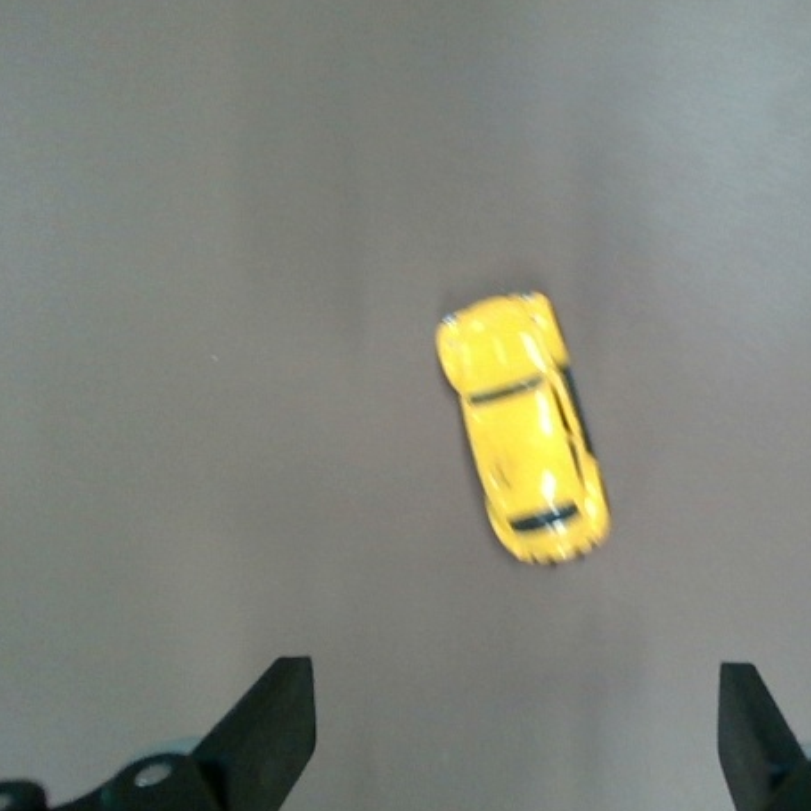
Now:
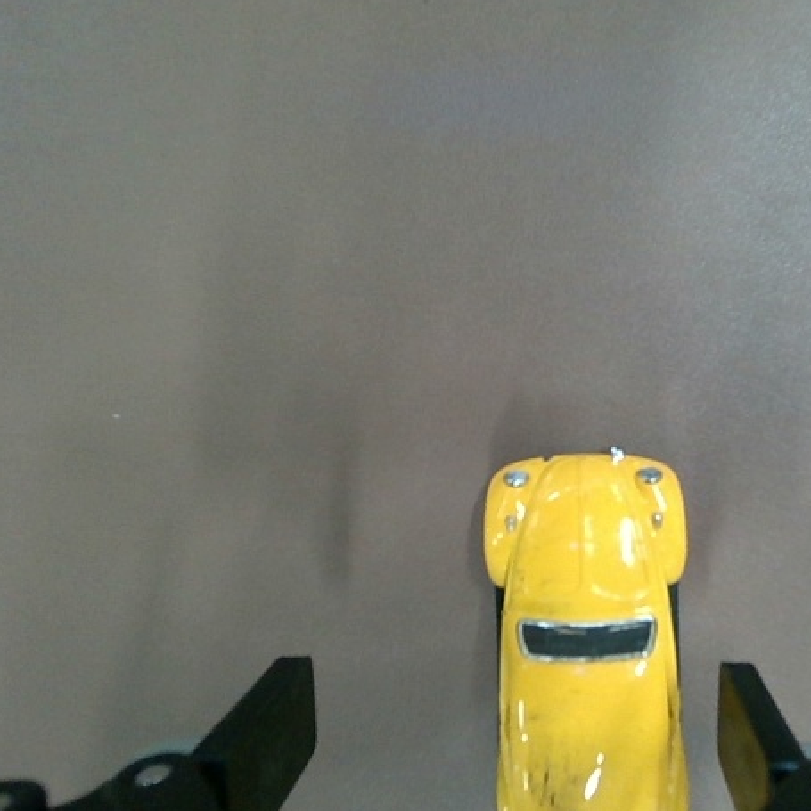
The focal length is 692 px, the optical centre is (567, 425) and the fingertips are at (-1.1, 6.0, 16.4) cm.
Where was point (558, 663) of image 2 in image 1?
[493, 407]
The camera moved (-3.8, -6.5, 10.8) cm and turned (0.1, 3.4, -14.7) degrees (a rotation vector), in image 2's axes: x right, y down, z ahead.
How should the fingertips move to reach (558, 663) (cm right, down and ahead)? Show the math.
Same point in image 1: (493, 407)
Lens distortion: small
Corrected for the turn = (493, 407) rotated by (-0.1, -3.4, 14.7) degrees = (459, 384)
Shift in y = 384 - 663 = -279 px
Pixels from centre = 384 - 425 = -41 px
Depth = (focal length * move down - pixels from centre * move ahead) / shift = (692 * (-6.5) - (-41) * 10.8) / (-279) = (-4498 - (-442.8)) / (-279) = -4055.2 / (-279) = 14.5 cm
Right of the camera = (x - centre x) * depth / focal length = (558 - 567) * 14.5 / 692 = -0.2 cm
Down from the camera = (y - centre y) * depth / focal length = (663 - 425) * 14.5 / 692 = 5.0 cm
From the fingertips = (right, down, depth) - fingertips = (-0.2, 5.0, 14.5) - (-1.1, 6.0, 16.4) = (0.9, -1.0, -1.9) cm
Between the fingers? maybe
